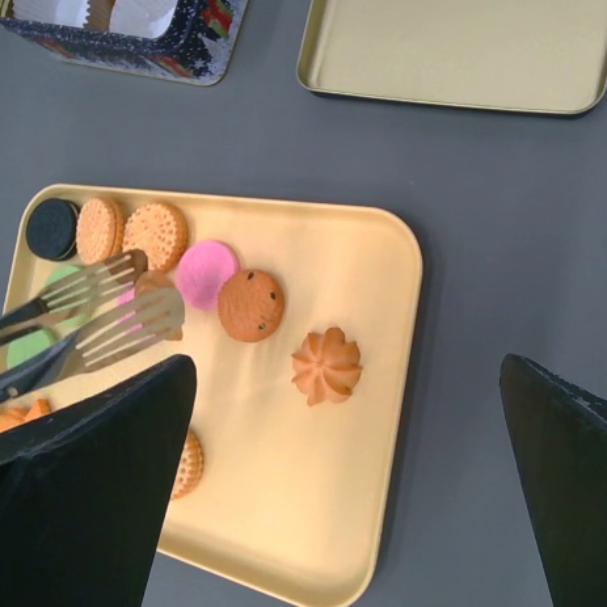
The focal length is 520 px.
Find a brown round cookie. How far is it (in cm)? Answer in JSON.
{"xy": [252, 304], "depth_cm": 30.5}
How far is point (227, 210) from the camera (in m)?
0.329
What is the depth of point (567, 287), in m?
0.260
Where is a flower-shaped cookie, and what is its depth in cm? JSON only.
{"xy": [325, 365], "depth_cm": 28.8}
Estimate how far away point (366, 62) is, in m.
0.310
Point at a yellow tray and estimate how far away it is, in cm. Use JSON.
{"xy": [282, 518], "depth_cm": 29.6}
